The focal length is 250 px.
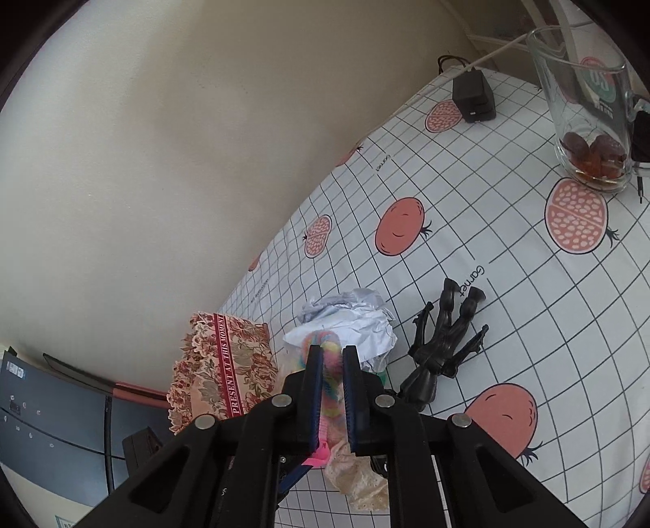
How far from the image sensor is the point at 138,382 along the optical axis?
1196 millimetres

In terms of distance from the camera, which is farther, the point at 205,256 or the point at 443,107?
the point at 205,256

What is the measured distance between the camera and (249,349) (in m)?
0.343

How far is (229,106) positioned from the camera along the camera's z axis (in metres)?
0.319

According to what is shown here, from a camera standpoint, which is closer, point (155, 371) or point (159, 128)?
point (159, 128)

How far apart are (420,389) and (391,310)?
0.090 meters

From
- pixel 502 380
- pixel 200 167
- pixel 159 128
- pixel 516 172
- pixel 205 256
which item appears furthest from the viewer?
pixel 205 256

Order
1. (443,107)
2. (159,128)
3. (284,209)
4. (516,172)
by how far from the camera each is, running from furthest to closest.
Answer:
(284,209)
(159,128)
(443,107)
(516,172)

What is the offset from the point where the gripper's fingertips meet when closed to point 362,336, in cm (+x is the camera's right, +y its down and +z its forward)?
(1.9, -0.6, 2.2)

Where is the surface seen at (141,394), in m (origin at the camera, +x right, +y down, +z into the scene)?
(-1.297, 0.748, 1.241)

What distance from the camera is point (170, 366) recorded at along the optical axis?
104.5 cm

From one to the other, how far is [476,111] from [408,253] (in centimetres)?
18.8

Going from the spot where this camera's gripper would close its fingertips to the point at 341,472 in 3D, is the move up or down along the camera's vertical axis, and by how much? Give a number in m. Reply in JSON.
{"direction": "down", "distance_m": 0.130}

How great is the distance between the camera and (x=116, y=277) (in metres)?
0.541

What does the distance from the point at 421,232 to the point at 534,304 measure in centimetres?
13.2

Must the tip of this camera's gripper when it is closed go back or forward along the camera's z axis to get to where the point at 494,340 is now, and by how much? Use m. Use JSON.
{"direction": "forward", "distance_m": 0.023}

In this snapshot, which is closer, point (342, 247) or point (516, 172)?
point (516, 172)

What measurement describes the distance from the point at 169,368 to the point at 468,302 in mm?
1370

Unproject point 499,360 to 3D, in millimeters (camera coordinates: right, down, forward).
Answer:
(123, 53, 145)

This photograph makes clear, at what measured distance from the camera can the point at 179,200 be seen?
436 mm

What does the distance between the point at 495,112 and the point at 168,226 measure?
0.634 metres

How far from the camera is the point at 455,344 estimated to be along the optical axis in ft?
0.522

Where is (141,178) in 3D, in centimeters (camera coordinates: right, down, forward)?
(-38.3, -22.2, 36.8)

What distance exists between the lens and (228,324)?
0.360m

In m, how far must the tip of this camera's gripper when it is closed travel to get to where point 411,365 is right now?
0.104

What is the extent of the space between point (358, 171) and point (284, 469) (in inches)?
14.77

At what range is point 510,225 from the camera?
16.3cm
